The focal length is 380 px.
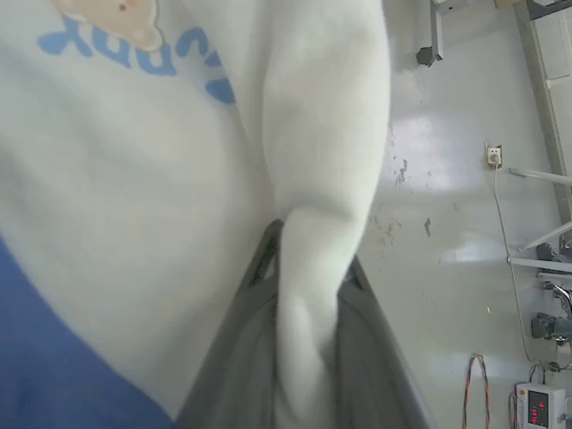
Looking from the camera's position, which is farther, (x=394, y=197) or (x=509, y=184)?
(x=509, y=184)

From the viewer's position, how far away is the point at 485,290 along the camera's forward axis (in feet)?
4.513

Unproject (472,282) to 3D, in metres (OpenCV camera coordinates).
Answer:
(0.644, 0.233, 1.304)

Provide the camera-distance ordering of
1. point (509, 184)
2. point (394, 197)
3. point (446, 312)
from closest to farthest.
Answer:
point (394, 197) → point (446, 312) → point (509, 184)

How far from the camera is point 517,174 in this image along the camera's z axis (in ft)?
5.977

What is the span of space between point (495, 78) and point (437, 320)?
1.254 m

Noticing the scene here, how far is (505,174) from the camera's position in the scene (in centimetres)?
168.2

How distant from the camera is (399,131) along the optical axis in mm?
1013

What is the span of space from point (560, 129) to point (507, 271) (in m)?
1.524

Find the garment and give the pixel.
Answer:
(104, 152)

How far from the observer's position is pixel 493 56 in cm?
172.6

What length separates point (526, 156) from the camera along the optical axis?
6.535 feet

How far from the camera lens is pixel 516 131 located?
74.64 inches

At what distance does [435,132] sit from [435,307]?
0.534 metres

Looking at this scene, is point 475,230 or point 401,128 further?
point 475,230

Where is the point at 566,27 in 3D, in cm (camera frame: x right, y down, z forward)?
(169.0, -112.3, 215.8)

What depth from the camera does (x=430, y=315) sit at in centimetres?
105.9

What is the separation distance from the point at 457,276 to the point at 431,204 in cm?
26.9
